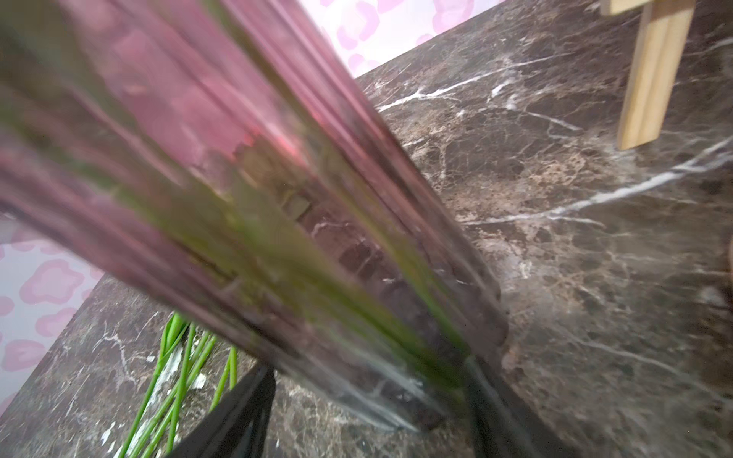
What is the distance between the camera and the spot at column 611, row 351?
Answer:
Roughly 12 centimeters from the viewpoint.
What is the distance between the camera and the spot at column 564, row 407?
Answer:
Roughly 12 centimeters from the viewpoint.
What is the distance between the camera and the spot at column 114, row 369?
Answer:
Roughly 34 centimeters from the viewpoint.
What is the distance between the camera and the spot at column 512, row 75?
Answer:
Roughly 24 centimeters from the viewpoint.
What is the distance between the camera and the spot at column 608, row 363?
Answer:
Roughly 12 centimeters from the viewpoint.
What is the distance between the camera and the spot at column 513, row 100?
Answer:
Roughly 23 centimeters from the viewpoint.
